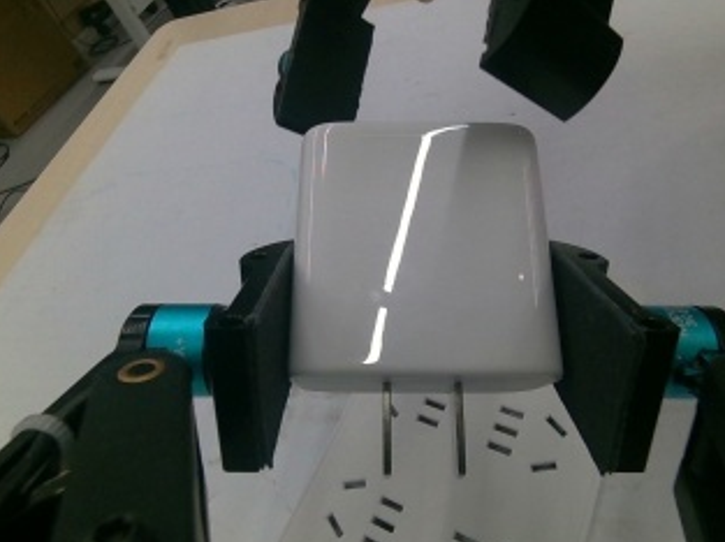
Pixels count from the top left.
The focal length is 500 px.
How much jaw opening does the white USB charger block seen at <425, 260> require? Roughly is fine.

Approximately 5 cm.

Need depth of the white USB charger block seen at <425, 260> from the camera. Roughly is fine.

Around 10 cm.

